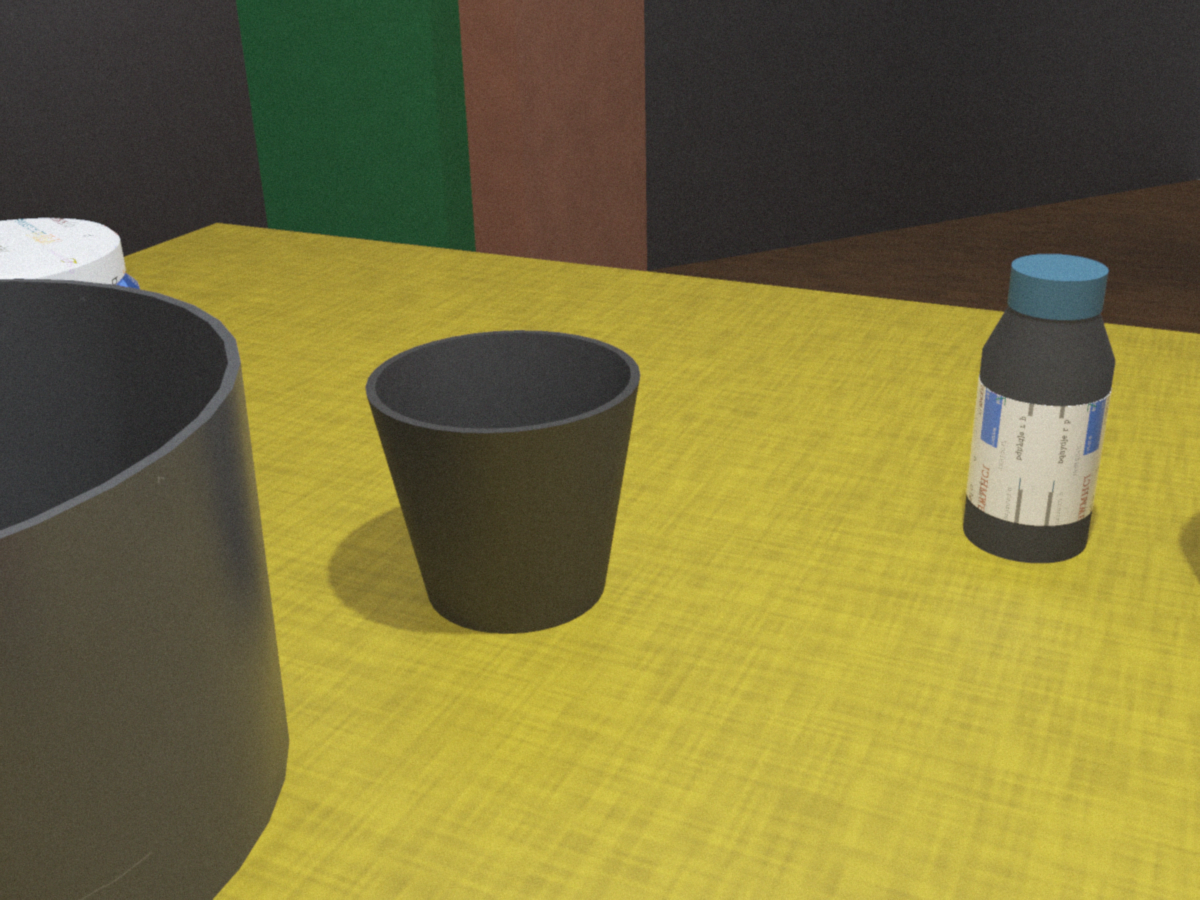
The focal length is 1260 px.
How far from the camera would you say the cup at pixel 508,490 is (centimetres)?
37 cm.

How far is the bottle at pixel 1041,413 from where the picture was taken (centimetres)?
41 cm.

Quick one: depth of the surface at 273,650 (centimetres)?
34 cm.

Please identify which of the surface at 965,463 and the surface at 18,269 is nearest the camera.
The surface at 18,269.

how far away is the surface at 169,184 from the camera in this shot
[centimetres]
281 cm.

